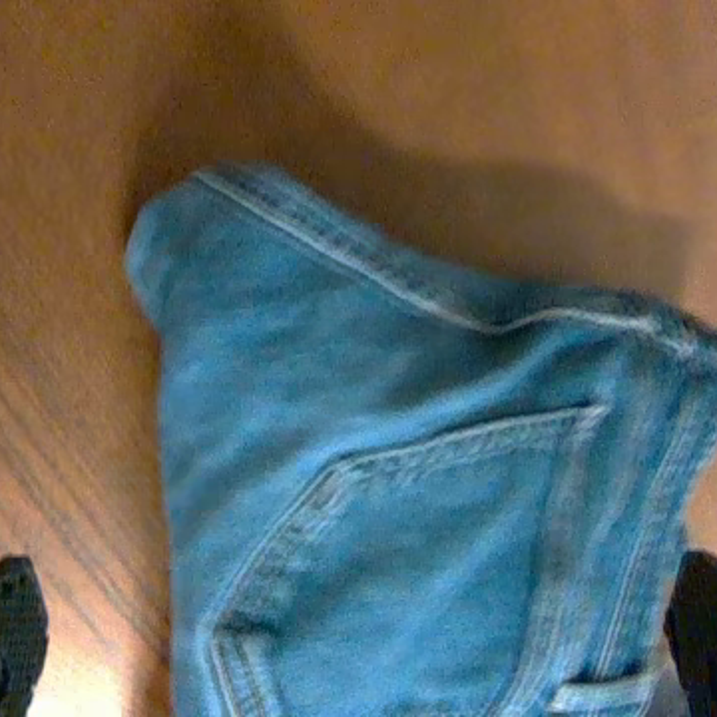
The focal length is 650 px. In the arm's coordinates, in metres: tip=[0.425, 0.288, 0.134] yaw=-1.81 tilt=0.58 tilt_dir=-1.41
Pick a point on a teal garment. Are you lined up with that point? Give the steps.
Teal garment: pixel (443, 425)
Spot straight below the gripper: (165, 400)
Gap right in the picture ≈ 0.084 m
Gap up in the picture ≈ -0.016 m
Picture right, in the arm's axes = (cos(yaw), sin(yaw)) = (cos(-1.81), sin(-1.81)) = (-0.237, -0.972)
Picture up, in the arm's axes = (-sin(yaw), cos(yaw)) = (0.972, -0.237)
Move = gap right × picture right + gap up × picture up = 0.084 × (-0.237, -0.972) + (-0.016) × (0.972, -0.237) = (-0.035, -0.078) m
Target = tip + move = (0.425, 0.288) + (-0.035, -0.078) = (0.390, 0.210) m
Distance to move = √((-0.035)² + (-0.078)²) = 0.085 m
Lined up (within 0.02 m)? 0.085 ≥ 0.02, so no
